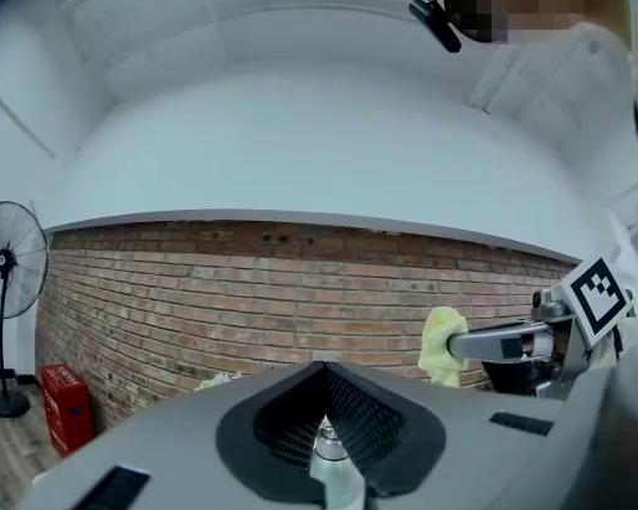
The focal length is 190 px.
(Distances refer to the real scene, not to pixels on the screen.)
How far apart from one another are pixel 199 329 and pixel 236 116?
45.86 inches

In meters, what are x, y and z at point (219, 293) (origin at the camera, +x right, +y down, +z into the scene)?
(-0.431, 0.160, 0.754)

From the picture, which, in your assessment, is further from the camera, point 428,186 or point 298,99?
point 298,99

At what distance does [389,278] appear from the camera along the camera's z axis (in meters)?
0.778

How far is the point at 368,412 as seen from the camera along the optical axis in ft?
0.194

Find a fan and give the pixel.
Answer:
(4, 261)

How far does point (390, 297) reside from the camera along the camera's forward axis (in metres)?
0.749

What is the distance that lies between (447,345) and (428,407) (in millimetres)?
171

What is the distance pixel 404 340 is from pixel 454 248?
1.797 ft

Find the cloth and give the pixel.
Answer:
(442, 344)

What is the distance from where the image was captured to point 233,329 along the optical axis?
0.701m

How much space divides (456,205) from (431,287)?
41.0 centimetres

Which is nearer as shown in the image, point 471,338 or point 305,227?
point 471,338

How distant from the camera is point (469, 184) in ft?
2.635

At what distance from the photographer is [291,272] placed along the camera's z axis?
2.578 ft

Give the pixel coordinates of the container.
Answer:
(327,448)

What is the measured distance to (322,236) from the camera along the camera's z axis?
84.4cm

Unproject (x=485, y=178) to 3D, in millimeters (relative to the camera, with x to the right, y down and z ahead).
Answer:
(965, -475, 833)

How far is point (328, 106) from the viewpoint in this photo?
0.975m
